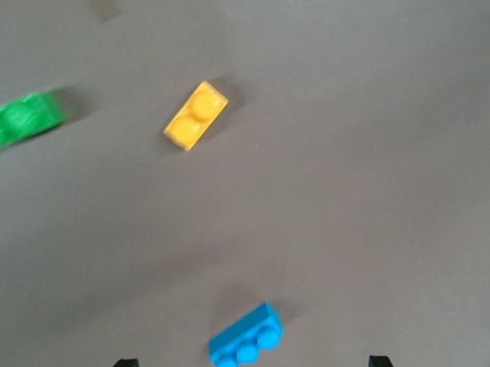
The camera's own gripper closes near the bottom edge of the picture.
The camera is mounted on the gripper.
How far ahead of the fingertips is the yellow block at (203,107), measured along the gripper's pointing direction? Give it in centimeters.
21.4
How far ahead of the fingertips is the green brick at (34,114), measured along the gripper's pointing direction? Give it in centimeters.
18.9
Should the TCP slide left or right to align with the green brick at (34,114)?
left
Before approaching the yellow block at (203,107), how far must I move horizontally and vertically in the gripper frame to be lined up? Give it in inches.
left by 2.5, up by 5.9
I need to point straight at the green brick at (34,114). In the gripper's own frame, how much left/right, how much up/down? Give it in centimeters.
left by 20.9, up by 13.9
